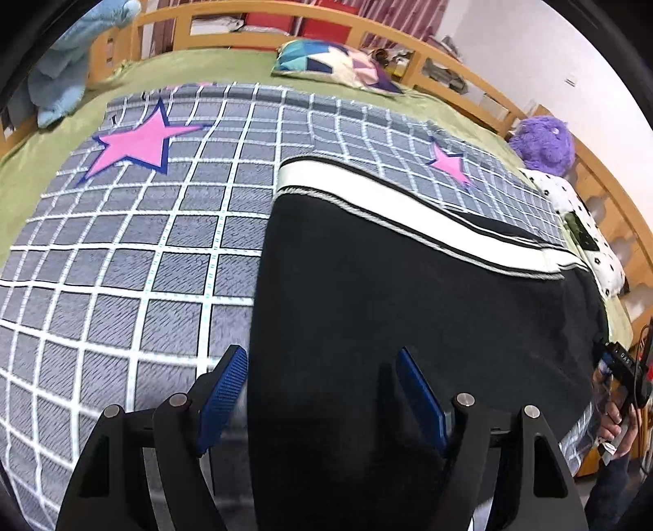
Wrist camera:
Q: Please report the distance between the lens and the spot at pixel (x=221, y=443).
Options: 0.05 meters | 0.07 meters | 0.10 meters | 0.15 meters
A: 0.10 meters
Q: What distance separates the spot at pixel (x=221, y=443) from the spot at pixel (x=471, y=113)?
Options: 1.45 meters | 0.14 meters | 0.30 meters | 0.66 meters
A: 1.45 meters
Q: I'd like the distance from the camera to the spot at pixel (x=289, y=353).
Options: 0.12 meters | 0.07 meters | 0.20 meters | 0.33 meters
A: 0.12 meters
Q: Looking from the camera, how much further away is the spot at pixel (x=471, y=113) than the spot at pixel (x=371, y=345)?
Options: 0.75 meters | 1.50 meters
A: 0.75 meters
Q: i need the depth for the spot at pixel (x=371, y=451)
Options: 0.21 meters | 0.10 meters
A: 0.10 meters
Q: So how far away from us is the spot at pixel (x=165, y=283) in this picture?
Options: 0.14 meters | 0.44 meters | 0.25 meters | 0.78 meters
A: 0.14 meters
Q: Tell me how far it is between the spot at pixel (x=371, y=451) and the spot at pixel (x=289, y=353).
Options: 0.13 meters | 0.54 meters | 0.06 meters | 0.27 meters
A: 0.06 meters
